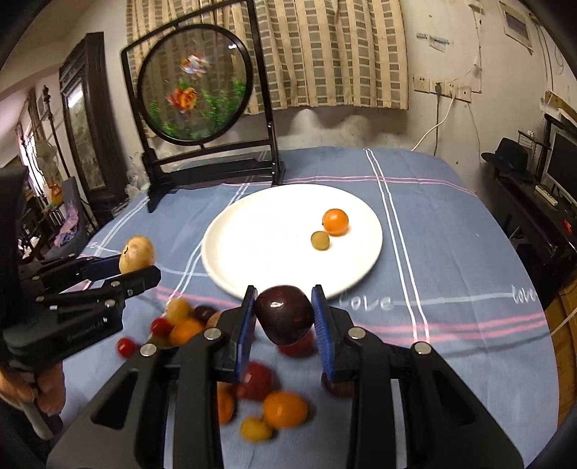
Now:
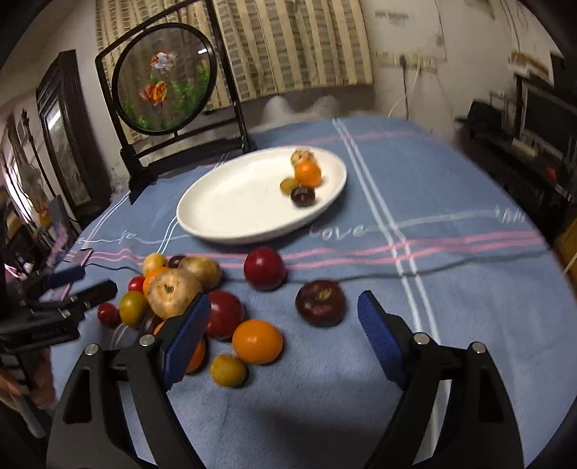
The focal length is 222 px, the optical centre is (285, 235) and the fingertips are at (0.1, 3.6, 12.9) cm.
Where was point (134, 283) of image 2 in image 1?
[157, 324]
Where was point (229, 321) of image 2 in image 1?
[260, 391]
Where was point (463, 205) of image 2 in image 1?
[484, 285]
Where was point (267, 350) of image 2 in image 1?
[295, 421]
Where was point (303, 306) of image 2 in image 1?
[328, 386]
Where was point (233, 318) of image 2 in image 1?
[264, 388]
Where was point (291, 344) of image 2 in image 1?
[313, 412]
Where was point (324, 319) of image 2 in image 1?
[346, 396]
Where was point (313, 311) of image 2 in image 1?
[337, 391]
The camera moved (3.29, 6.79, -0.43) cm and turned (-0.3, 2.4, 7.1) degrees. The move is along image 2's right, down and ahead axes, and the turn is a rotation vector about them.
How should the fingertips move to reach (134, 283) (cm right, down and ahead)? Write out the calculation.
Same point in image 1: (157, 324)
Lens distortion: too large to triangulate
Estimated depth ≈ 21.7 cm
Right of the camera ≈ -18.1 cm
Down from the camera ≈ 5.7 cm
From the fingertips = (right, down, depth) − fingertips = (-18.1, 5.7, 21.7) − (0.1, 3.6, 12.9) = (-18.2, 2.1, 8.8) cm
Between the fingers? no
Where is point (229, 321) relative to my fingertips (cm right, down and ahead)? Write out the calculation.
Same point in image 1: (260, 391)
Lens distortion: too large to triangulate
Estimated depth ≈ 15.7 cm
Right of the camera ≈ -4.3 cm
Down from the camera ≈ 6.6 cm
From the fingertips = (right, down, depth) − fingertips = (-4.3, 6.6, 15.7) − (0.1, 3.6, 12.9) = (-4.4, 3.0, 2.8) cm
Between the fingers? no
